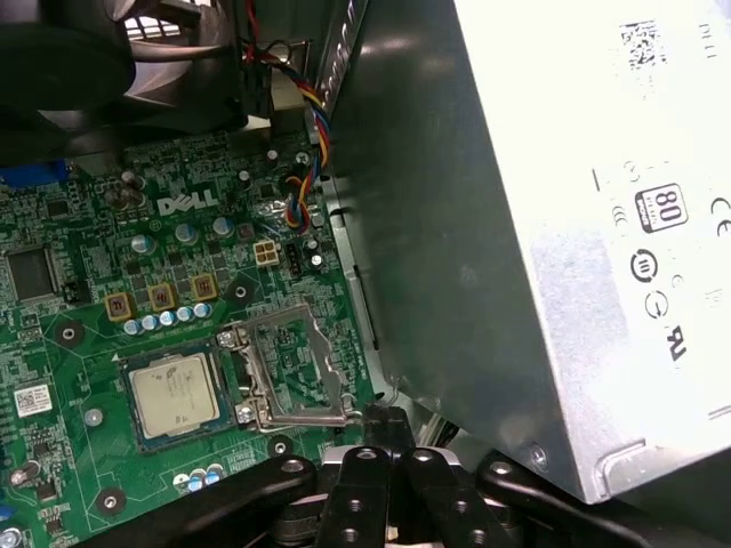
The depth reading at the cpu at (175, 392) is 198mm.
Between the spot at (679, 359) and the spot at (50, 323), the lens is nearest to the spot at (679, 359).
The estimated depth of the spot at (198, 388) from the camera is 201mm.
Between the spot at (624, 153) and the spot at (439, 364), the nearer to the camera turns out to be the spot at (624, 153).
